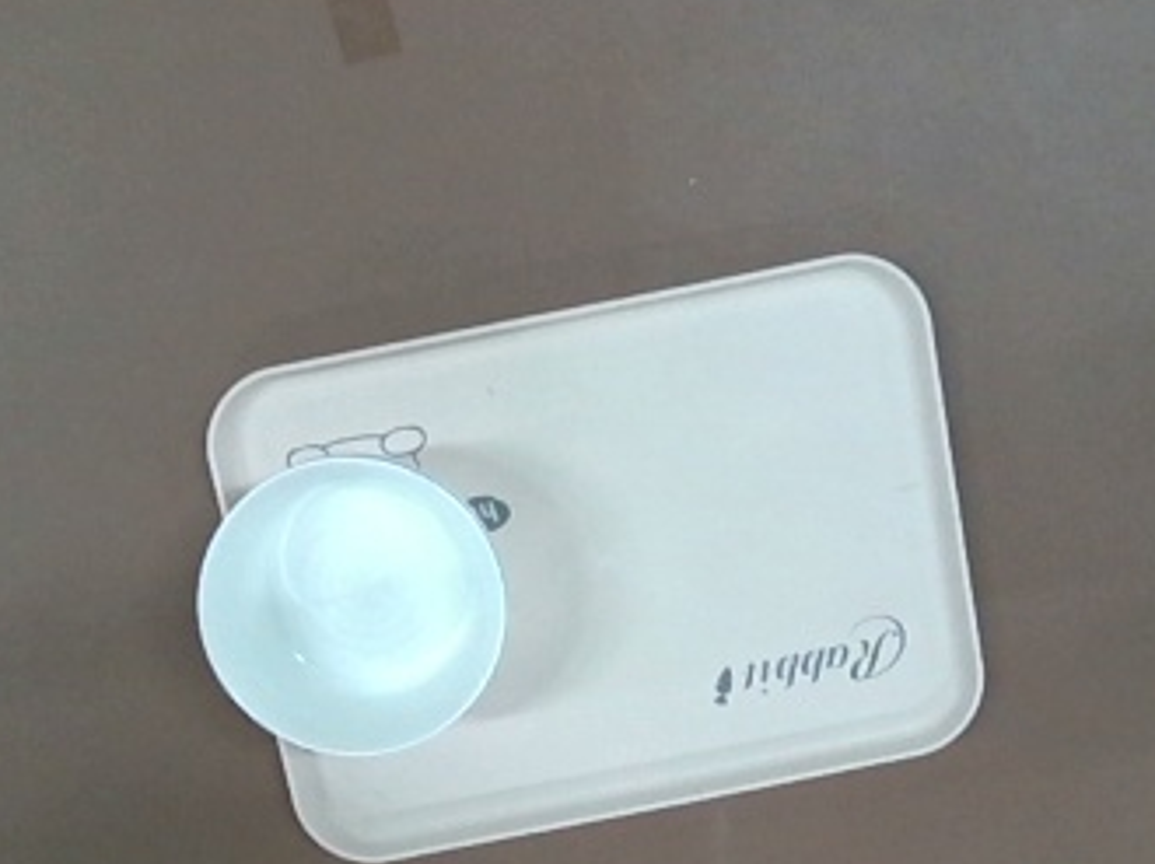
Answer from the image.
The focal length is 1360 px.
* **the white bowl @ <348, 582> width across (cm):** 11.9
